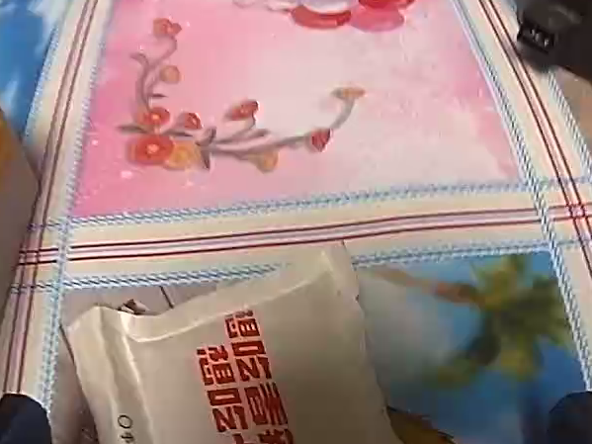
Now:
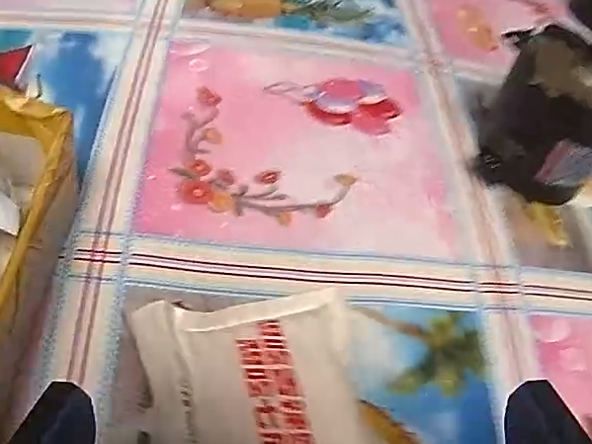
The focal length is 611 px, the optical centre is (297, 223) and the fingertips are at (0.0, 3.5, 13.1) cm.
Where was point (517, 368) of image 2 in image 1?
out of view
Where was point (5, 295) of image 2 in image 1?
out of view
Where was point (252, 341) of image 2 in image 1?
[218, 349]
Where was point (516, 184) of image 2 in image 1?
[576, 64]
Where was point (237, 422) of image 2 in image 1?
out of view
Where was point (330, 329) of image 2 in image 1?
[332, 312]
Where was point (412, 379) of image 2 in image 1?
[463, 364]
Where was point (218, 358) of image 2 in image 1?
[174, 379]
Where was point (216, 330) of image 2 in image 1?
[172, 338]
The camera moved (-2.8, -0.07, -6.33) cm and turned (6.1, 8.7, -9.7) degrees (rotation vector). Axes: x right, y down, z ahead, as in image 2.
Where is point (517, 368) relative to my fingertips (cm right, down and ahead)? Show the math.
Same point in image 1: out of view, so can't triangulate
Depth ≈ 20.7 cm
Right of the camera ≈ 8.0 cm
Down from the camera ≈ 5.3 cm
Offset = (right, down, depth) − fingertips = (8.0, 5.3, 20.7) − (0.0, 3.5, 13.1) = (8.0, 1.8, 7.6) cm
Is that point where the fingertips would close? no
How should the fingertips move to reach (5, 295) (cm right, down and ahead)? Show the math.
Same point in image 1: out of view, so can't triangulate
Depth ≈ 14.6 cm
Right of the camera ≈ -7.6 cm
Down from the camera ≈ 1.9 cm
Offset = (right, down, depth) − fingertips = (-7.6, 1.9, 14.6) − (0.0, 3.5, 13.1) = (-7.6, -1.6, 1.5) cm
Is that point where the fingertips would close? no
